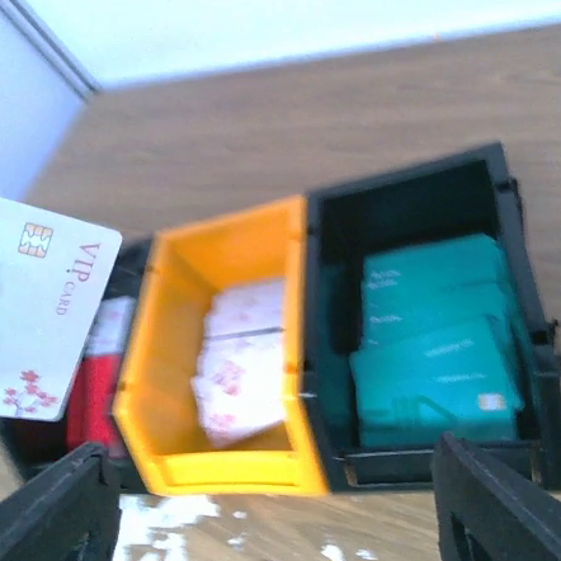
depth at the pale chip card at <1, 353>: 7 inches.
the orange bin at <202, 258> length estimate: 7 inches.
